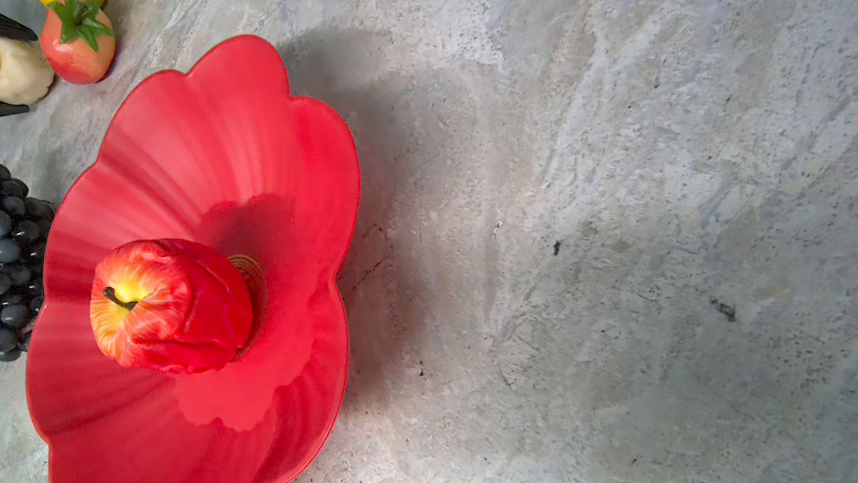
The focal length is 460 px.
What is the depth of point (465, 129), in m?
0.221
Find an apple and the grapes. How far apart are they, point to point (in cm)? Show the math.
Apple: at (171, 307), depth ≈ 21.2 cm
Grapes: at (0, 251), depth ≈ 36.1 cm
Offset across the image ≈ 20.6 cm
Depth offset = 36.1 − 21.2 = 14.9 cm
Total distance = √(offset across the image² + depth offset²) = √(20.6² + 14.9²) = 25.4 cm
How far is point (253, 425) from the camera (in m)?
0.248
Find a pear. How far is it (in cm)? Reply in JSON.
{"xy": [5, 72], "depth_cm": 42.2}
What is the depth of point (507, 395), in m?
0.189
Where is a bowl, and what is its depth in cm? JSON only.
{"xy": [207, 136], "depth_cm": 28.2}
